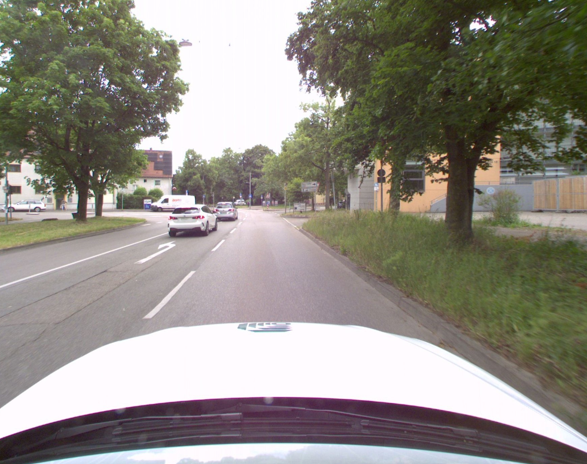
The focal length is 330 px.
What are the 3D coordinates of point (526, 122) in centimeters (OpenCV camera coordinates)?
(551, -262, 824)

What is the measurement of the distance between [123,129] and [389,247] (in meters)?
17.7

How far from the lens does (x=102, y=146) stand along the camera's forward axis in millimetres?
16728

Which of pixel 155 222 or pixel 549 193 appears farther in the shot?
pixel 155 222

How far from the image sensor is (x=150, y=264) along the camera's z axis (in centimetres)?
808

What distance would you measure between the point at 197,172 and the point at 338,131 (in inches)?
2250

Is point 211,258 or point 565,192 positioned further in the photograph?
point 565,192

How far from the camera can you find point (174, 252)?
10.0 meters

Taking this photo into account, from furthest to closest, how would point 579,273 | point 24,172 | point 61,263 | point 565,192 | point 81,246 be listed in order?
point 24,172, point 565,192, point 81,246, point 61,263, point 579,273

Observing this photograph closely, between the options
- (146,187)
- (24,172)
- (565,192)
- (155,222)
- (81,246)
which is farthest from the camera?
(146,187)

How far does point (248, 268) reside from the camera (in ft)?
25.0

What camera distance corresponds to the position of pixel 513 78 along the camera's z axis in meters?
3.24

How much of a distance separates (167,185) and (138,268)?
58767 mm

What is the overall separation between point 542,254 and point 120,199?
50481mm

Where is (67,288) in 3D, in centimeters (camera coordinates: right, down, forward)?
(-431, 106, 589)

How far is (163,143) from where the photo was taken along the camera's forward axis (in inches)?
833

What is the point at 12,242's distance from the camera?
1111cm

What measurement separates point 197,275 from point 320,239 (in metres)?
6.04

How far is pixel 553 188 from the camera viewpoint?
2282 cm

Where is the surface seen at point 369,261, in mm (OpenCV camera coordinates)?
(1355, 513, 6294)

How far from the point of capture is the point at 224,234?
51.4 feet

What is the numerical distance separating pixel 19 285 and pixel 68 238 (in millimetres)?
8813
